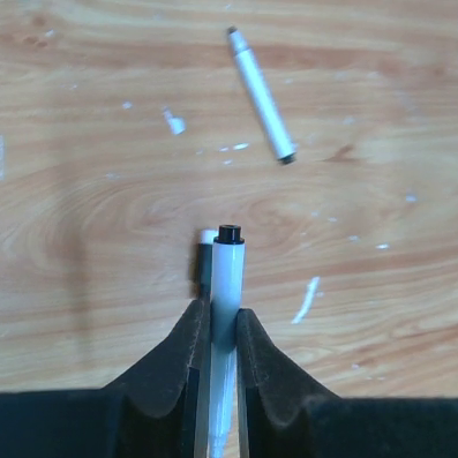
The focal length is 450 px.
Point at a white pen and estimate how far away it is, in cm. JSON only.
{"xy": [246, 60], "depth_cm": 26.6}
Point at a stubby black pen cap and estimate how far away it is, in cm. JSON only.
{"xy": [227, 231], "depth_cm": 13.9}
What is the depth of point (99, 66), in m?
0.241
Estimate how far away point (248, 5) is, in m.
0.273
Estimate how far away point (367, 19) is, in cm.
30.7
